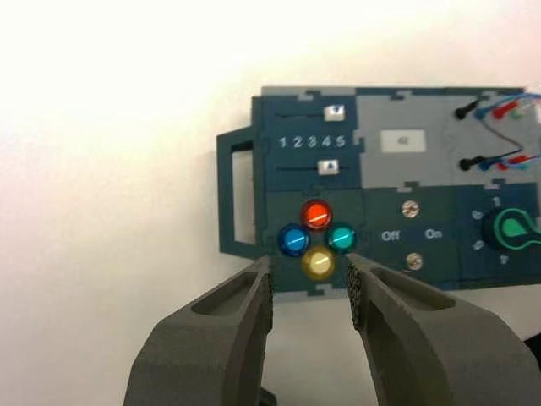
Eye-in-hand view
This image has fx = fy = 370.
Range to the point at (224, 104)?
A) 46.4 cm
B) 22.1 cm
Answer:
A)
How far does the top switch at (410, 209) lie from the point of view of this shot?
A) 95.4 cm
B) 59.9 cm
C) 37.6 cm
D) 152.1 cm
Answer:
C)
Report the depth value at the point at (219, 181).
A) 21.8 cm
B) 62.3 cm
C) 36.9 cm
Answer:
C)
